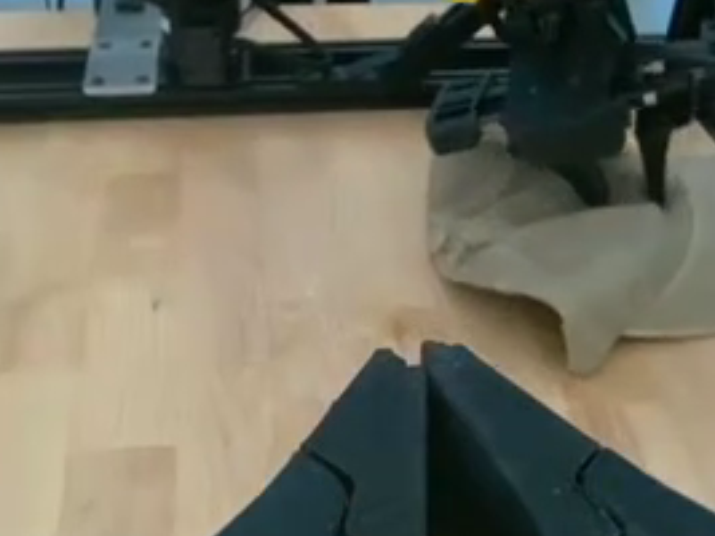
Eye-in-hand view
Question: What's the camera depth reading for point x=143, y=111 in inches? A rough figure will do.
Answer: 24

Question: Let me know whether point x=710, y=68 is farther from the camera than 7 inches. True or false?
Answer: true

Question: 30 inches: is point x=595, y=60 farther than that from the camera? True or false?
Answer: false

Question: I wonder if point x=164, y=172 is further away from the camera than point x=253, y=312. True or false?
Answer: true

